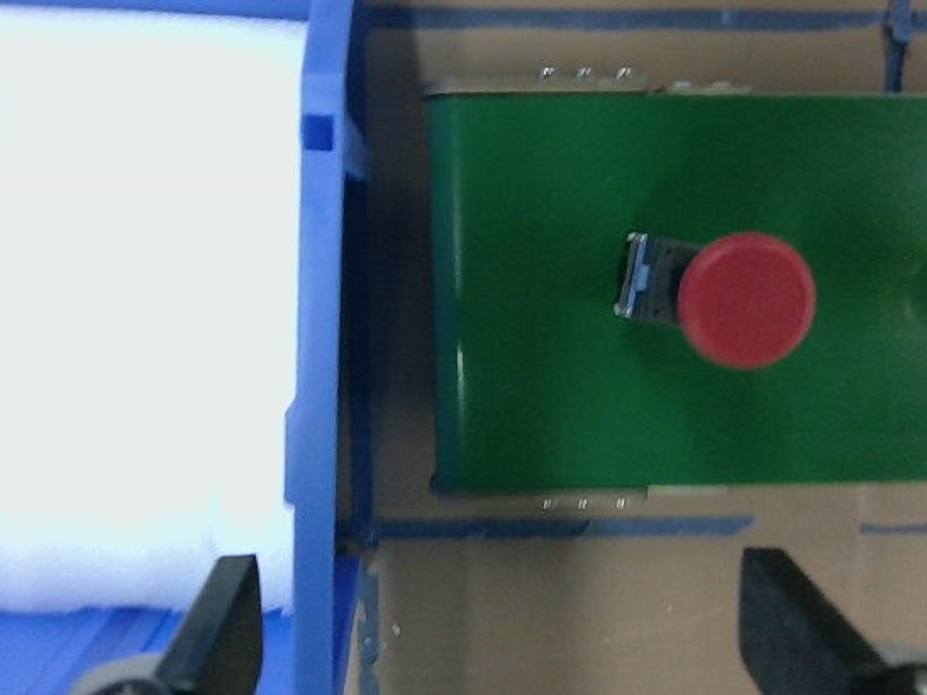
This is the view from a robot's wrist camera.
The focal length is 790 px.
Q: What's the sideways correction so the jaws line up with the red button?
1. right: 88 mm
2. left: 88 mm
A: 1. right: 88 mm
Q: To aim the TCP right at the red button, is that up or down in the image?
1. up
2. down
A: 1. up
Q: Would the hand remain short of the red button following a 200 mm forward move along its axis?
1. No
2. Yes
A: 1. No
